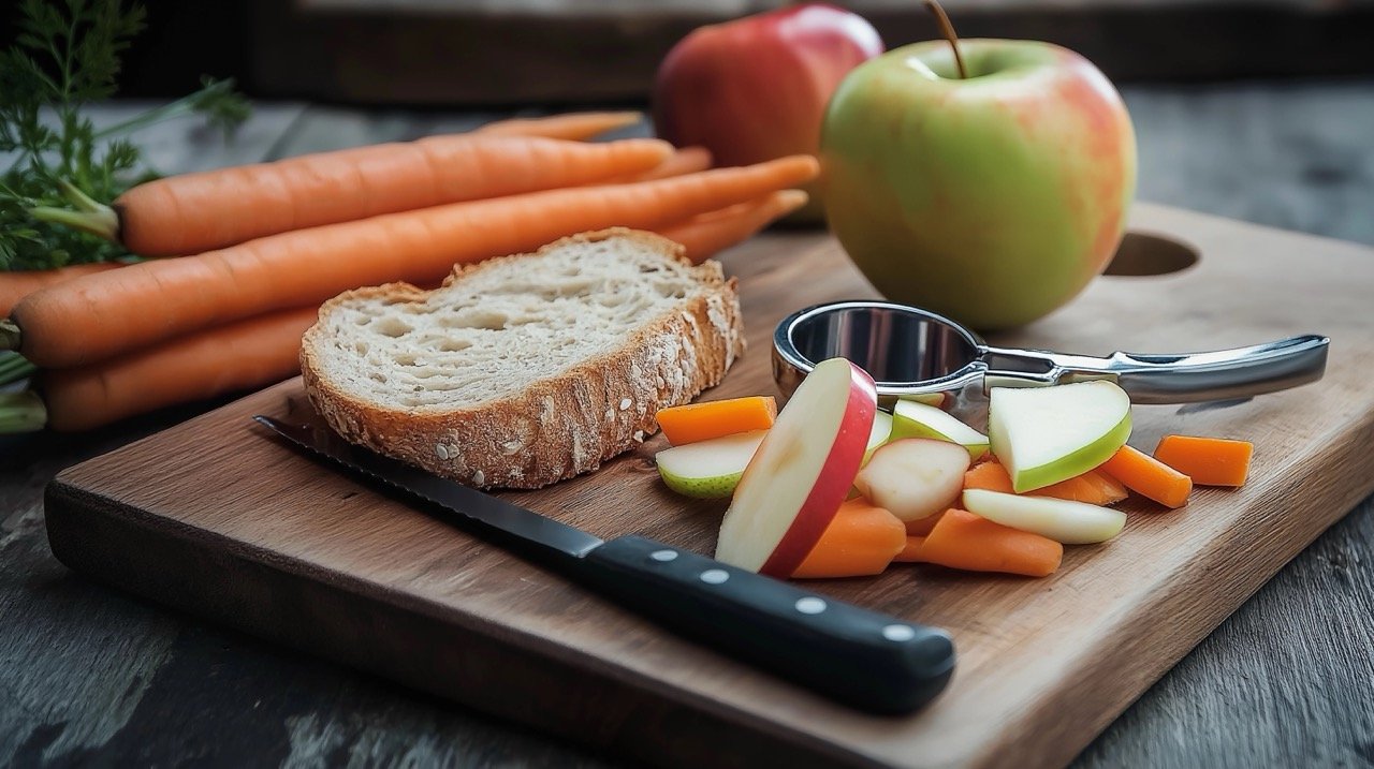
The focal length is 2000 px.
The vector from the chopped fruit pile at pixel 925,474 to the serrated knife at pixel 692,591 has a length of 6.3 cm.
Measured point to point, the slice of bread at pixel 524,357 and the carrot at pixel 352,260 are 7.6 cm apart.
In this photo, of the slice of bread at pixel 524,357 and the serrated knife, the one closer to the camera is the serrated knife.
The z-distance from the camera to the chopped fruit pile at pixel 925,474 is 42.3 cm.
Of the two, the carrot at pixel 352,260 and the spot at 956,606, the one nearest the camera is the spot at 956,606.
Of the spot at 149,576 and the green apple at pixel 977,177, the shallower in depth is the spot at 149,576.
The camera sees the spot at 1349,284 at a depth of 56.8 cm.
